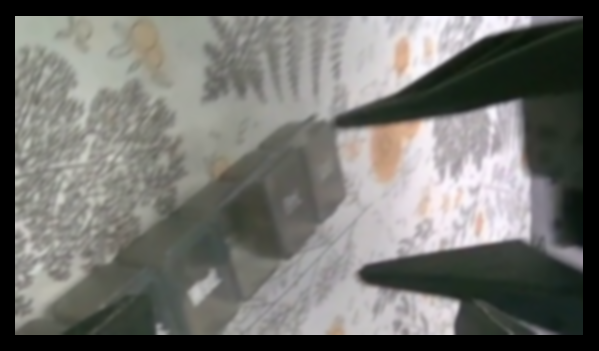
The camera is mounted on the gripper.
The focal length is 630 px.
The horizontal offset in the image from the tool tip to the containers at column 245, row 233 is 2.2 cm to the left.
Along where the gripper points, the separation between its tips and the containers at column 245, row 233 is 6.2 cm.
